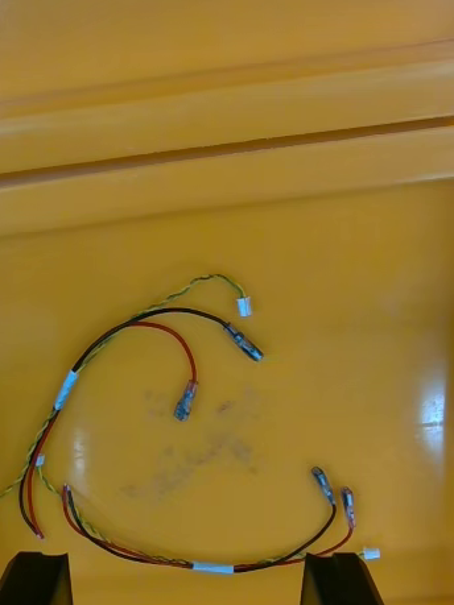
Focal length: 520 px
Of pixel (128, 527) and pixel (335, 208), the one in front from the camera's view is pixel (335, 208).
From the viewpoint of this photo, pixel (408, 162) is 6 inches away.
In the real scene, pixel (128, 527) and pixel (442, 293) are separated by 8 inches, point to point.
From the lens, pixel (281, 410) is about 10 inches away.
